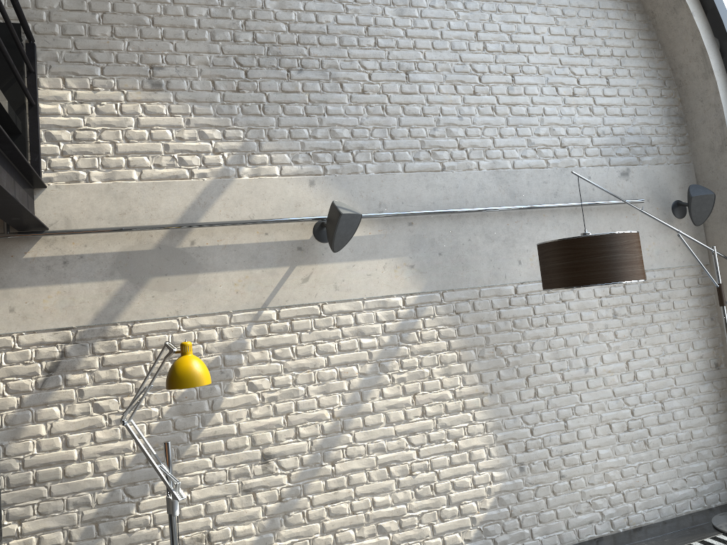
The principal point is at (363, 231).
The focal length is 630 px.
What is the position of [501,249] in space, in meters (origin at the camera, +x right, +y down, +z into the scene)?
(0.93, 0.12, 4.24)

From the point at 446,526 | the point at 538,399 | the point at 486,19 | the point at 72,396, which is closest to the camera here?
the point at 72,396

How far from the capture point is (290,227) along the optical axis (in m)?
3.80

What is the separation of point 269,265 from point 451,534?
6.54 feet

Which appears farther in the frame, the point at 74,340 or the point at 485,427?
the point at 485,427

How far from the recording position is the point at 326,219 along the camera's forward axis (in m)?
3.71

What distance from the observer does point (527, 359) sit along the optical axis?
13.7 ft

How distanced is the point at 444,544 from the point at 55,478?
2256 millimetres

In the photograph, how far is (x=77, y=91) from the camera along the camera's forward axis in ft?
11.5

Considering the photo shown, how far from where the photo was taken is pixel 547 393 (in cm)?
419

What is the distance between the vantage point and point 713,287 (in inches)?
188

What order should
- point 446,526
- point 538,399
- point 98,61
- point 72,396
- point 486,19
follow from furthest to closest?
1. point 486,19
2. point 538,399
3. point 446,526
4. point 98,61
5. point 72,396

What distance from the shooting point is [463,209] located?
13.5ft

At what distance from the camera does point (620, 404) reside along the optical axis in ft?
14.3

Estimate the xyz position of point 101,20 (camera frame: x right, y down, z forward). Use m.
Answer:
(-1.51, -1.22, 3.62)

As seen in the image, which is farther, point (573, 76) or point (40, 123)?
point (573, 76)

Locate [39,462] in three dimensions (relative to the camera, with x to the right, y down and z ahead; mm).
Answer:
(-1656, 1179, 3210)

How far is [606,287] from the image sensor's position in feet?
14.7

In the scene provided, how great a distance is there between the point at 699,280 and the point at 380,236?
2.57 metres

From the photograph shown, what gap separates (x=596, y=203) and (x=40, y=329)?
3.63 metres

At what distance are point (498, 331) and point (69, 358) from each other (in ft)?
8.46

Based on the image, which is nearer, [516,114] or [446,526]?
[446,526]

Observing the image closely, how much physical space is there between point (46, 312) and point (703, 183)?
15.1ft
